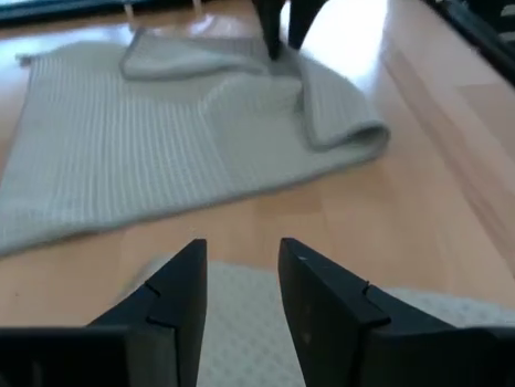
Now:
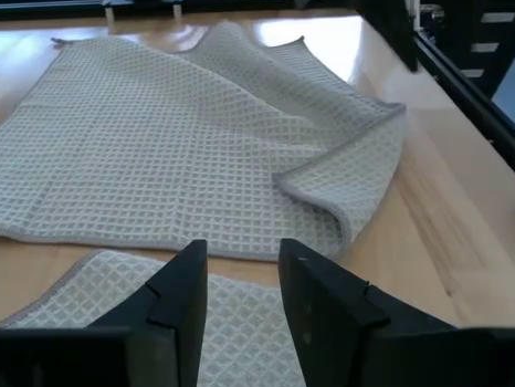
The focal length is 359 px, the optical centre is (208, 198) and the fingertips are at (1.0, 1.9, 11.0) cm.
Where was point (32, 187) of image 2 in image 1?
[81, 187]
